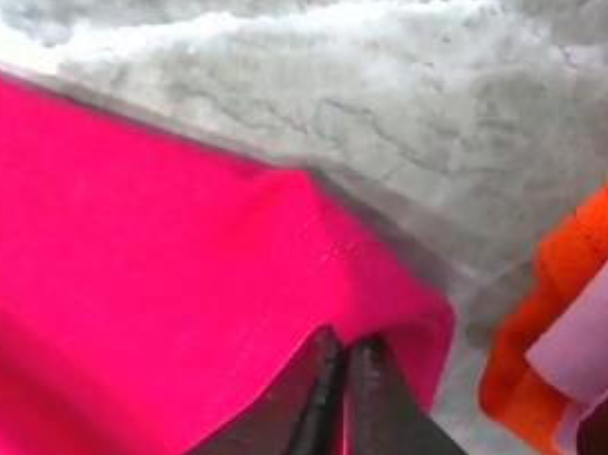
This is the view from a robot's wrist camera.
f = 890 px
The camera depth at the surface at x=277, y=285 is 15 cm.
The estimated distance from the surface at x=364, y=146 to the surface at x=391, y=243 is 2 cm.
The z-distance from the camera to the surface at x=364, y=146 is 15 cm.
Looking through the camera, the surface at x=391, y=243 is about 15 cm away.
The distance between the camera and the surface at x=541, y=310 comes out to 15 cm.
Judging by eye, the surface at x=72, y=200 is 15 cm from the camera.
